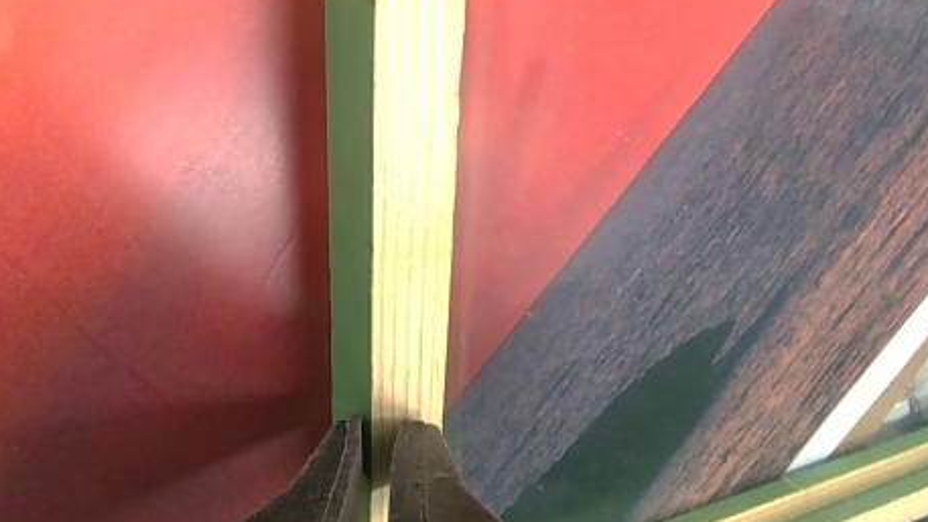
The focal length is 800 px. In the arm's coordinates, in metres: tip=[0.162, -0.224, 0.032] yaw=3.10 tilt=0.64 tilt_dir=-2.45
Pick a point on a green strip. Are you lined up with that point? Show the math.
Green strip: pixel (721, 510)
Spot straight below the gripper: (348, 400)
Gap right in the picture ≈ 0.121 m
Gap up in the picture ≈ -0.074 m
Picture right, in the arm's axes = (cos(yaw), sin(yaw)) = (cos(3.10), sin(3.10)) = (-0.999, 0.042)
Picture up, in the arm's axes = (-sin(yaw), cos(yaw)) = (-0.042, -0.999)
Move = gap right × picture right + gap up × picture up = 0.121 × (-0.999, 0.042) + (-0.074) × (-0.042, -0.999) = (-0.118, 0.079) m
Target = tip + move = (0.162, -0.224) + (-0.118, 0.079) = (0.044, -0.145) m
Length of the move = √((-0.118)² + 0.079²) = 0.142 m
Lined up (within 0.02 m)? 0.142 ≥ 0.02, so no
